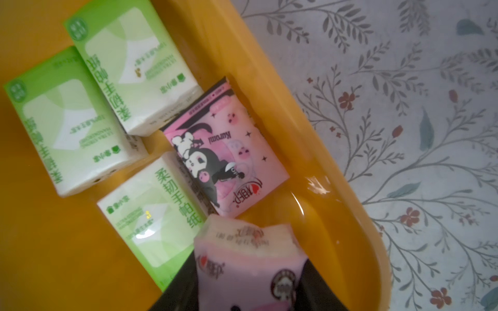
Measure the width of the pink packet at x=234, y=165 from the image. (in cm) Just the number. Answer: 5.0
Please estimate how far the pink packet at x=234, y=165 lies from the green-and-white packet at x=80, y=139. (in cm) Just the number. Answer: 9.4
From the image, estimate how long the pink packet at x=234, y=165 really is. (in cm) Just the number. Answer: 7.0
